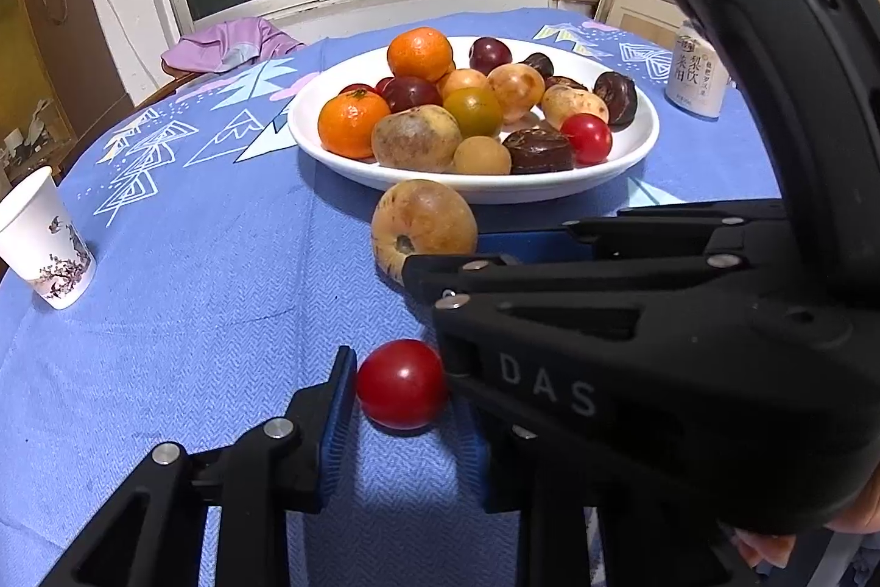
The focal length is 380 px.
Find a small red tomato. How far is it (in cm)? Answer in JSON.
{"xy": [401, 388], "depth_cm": 10.8}
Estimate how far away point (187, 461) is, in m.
0.063
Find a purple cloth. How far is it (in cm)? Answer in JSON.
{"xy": [242, 42], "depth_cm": 82.7}
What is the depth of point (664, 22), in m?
0.840
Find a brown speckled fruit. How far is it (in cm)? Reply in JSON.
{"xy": [418, 215], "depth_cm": 14.0}
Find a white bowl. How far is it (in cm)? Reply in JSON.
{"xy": [520, 190], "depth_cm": 15.3}
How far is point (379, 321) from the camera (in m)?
0.156
